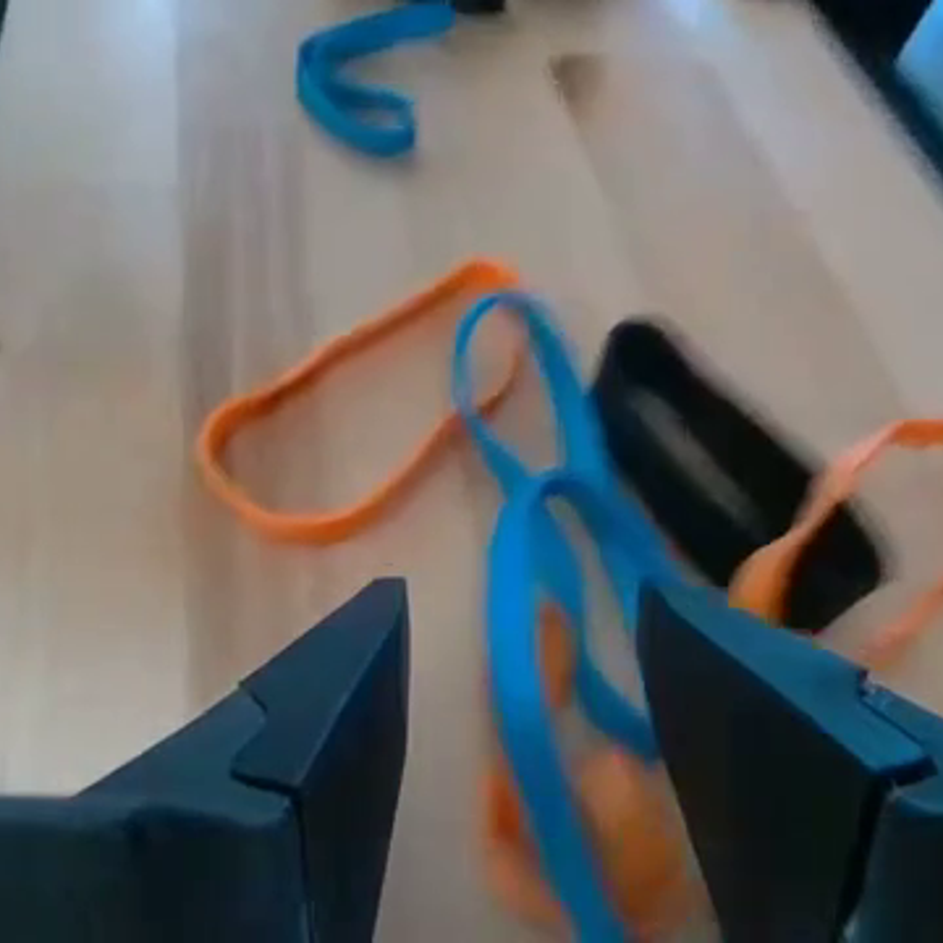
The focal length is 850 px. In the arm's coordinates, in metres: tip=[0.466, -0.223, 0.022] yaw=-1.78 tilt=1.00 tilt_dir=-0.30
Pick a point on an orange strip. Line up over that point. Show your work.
Orange strip: pixel (268, 522)
Spot straight below the gripper: (510, 649)
Gap right in the picture ≈ -0.035 m
Gap up in the picture ≈ 0.024 m
Picture right, in the arm's axes = (cos(yaw), sin(yaw)) = (cos(-1.78), sin(-1.78)) = (-0.208, -0.978)
Picture up, in the arm's axes = (-sin(yaw), cos(yaw)) = (0.978, -0.208)
Move = gap right × picture right + gap up × picture up = -0.035 × (-0.208, -0.978) + 0.024 × (0.978, -0.208) = (0.031, 0.029) m
Target = tip + move = (0.466, -0.223) + (0.031, 0.029) = (0.497, -0.194) m
Distance to move = √(0.031² + 0.029²) = 0.042 m
Lined up before moving (within 0.02 m)? 0.042 ≥ 0.02, so no
